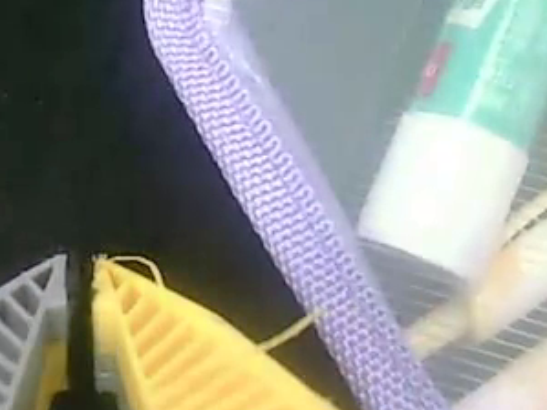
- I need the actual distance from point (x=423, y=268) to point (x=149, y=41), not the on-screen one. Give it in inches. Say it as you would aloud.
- Two inches.
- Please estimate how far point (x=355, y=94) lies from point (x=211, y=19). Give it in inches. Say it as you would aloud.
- One inch.
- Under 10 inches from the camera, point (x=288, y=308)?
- Yes.
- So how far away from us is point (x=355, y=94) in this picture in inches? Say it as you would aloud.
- Five inches.
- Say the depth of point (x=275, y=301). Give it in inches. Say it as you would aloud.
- Six inches.
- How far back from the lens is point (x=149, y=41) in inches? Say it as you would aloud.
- Five inches.
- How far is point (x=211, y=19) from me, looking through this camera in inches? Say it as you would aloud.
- Five inches.
